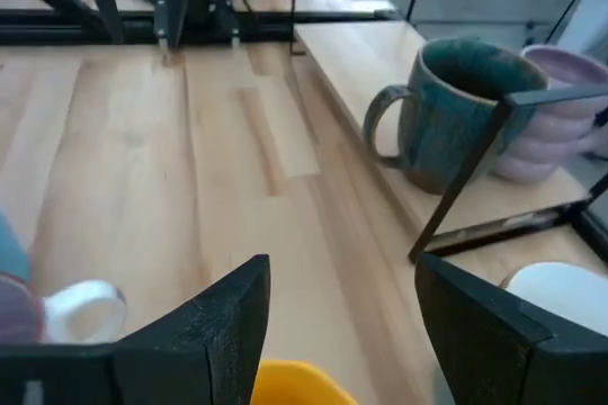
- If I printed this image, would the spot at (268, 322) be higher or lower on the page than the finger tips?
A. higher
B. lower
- B
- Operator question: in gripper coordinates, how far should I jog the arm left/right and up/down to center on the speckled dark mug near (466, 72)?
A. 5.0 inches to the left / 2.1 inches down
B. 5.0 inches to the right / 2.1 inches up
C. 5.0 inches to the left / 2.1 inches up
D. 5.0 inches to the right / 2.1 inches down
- B
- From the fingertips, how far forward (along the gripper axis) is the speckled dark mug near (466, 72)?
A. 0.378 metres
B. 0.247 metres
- B
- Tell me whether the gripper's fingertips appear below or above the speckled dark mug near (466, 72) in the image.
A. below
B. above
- A
